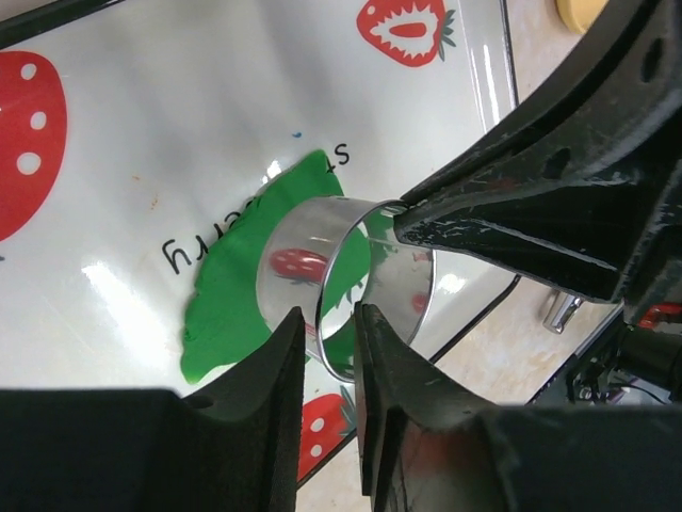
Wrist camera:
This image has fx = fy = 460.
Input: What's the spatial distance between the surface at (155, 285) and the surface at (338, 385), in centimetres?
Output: ~13.7 cm.
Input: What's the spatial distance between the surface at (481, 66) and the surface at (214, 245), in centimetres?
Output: ~19.7 cm.
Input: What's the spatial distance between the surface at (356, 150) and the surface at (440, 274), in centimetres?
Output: ~11.7 cm.
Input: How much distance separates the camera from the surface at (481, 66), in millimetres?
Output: ~285 mm.
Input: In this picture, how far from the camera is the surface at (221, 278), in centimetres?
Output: ~22.1 cm.
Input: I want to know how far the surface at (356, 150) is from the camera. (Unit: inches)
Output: ~9.8 in.
